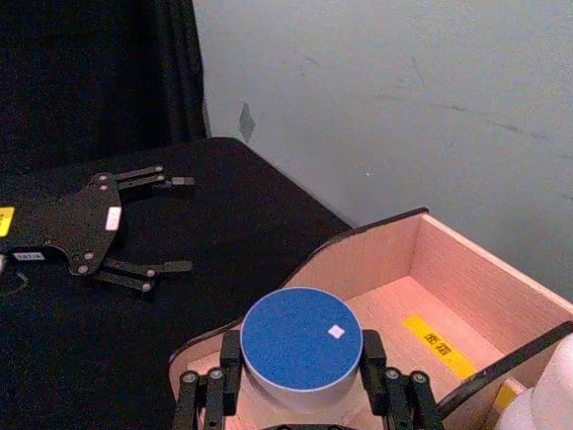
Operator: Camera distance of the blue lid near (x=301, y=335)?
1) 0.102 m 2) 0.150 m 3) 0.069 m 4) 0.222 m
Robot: 2
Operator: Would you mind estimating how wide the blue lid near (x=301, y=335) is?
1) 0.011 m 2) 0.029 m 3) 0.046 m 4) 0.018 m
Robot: 3
